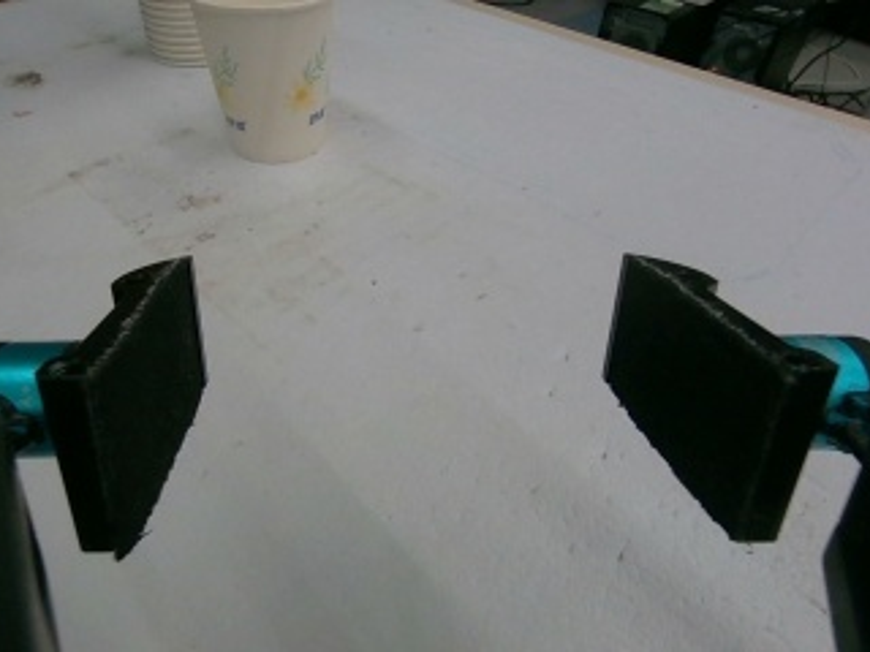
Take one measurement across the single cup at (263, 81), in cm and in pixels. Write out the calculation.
True size: about 5.7 cm
Endpoints: (213, 81), (327, 81)
Size in the image = 327 - 213 = 114 px
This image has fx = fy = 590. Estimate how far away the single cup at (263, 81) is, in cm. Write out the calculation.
Depth = focal length * true size / size in the image = 590 * 5.7 / 114 = 29.5 cm
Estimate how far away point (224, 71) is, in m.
0.286
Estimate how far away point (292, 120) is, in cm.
30.2
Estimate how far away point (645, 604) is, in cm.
15.7
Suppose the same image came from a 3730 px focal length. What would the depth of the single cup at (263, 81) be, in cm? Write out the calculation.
Depth = focal length * true size / size in the image = 3730 * 5.7 / 114 = 186.5 cm
